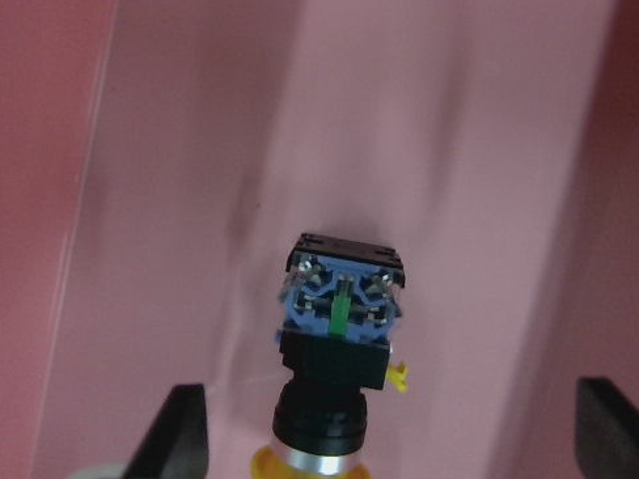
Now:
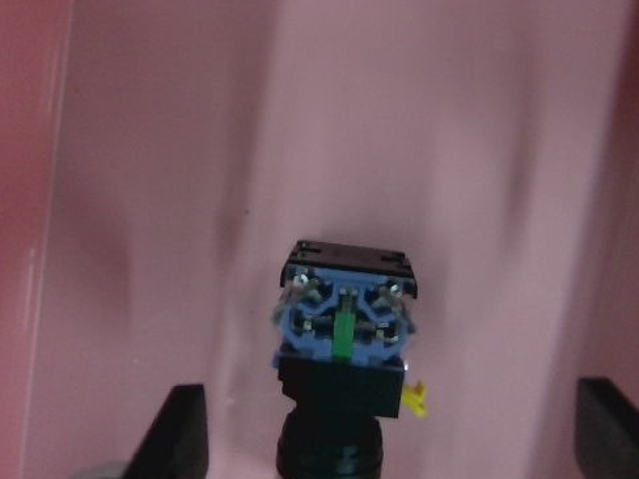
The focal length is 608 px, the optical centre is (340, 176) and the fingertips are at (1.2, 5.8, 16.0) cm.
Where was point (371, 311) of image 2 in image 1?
[364, 296]
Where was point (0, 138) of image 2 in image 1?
[46, 131]
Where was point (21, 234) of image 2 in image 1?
[56, 221]
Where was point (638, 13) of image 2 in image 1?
[609, 53]
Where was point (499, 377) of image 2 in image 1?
[472, 362]
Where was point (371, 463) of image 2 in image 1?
[356, 429]
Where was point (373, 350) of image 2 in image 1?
[364, 330]
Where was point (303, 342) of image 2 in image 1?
[304, 319]
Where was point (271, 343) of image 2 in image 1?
[275, 320]
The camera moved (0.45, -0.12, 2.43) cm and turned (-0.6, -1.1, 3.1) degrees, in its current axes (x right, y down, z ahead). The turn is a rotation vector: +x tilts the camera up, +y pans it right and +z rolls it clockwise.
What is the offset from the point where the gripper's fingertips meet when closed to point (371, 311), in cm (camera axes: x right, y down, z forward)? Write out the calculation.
Same point in image 1: (364, 296)
Lens distortion: small
With the camera's turn undone = (364, 296) rotated by (0.6, 1.1, -3.1) degrees = (382, 288)
Parallax in y = 288 - 311 = -23 px
Pixels from centre = 288 - 176 = 112 px
Depth = (focal length × move down - pixels from centre × move ahead) / parallax = (608 × (-0.12) - 112 × 2.43) / (-23) = (-72.96 - 272.16) / (-23) = -345.12 / (-23) = 15.0 cm
Right of the camera = (x - centre x) × depth / focal length = (371 - 340) × 15.0 / 608 = 0.8 cm
Down from the camera = (y - centre y) × depth / focal length = (311 - 176) × 15.0 / 608 = 3.3 cm
Offset = (right, down, depth) - fingertips = (0.8, 3.3, 15.0) - (1.2, 5.8, 16.0) = (-0.4, -2.5, -1.0) cm
Between the fingers? no
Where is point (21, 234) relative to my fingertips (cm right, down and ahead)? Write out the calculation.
Same point in image 1: (56, 221)
Lens distortion: small
With the camera's turn undone = (56, 221) rotated by (0.6, 1.1, -3.1) degrees = (73, 229)
Parallax in x = 73 - 21 = 52 px
Pixels from centre = 73 - 340 = -267 px
Depth = (focal length × move right - pixels from centre × move ahead) / parallax = (608 × 0.45 - (-267) × 2.43) / 52 = (273.6 - (-648.81)) / 52 = 922.41 / 52 = 17.7 cm
Right of the camera = (x - centre x) × depth / focal length = (21 - 340) × 17.7 / 608 = -9.3 cm
Down from the camera = (y - centre y) × depth / focal length = (234 - 176) × 17.7 / 608 = 1.7 cm
Offset = (right, down, depth) - fingertips = (-9.3, 1.7, 17.7) - (1.2, 5.8, 16.0) = (-10.5, -4.1, 1.7) cm
Between the fingers? no
